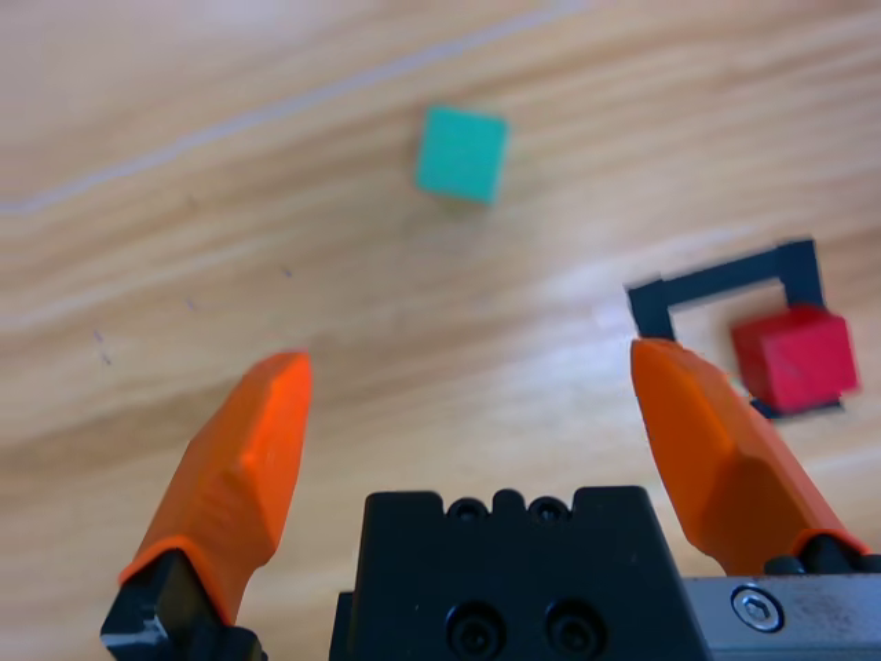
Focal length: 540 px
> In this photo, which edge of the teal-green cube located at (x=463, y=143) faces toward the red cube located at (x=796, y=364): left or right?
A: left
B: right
B: right
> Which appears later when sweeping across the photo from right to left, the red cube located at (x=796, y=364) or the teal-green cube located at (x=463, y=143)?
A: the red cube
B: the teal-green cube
B: the teal-green cube
